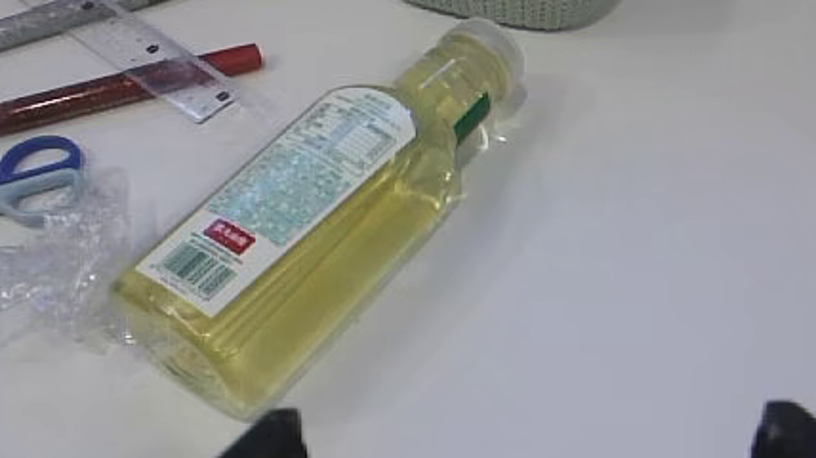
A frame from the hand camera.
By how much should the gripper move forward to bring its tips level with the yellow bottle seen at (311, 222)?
8.7 in from the fingertips.

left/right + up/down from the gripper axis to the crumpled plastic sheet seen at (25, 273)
Go 7.5 in to the left and 3.6 in down.

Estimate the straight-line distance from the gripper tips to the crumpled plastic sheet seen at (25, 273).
Something like 12.4 in.

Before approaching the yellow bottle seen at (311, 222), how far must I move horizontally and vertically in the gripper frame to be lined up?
To line the gripper up with the yellow bottle seen at (311, 222) in its own frame, it should move 3.0 in to the left and 2.6 in down.

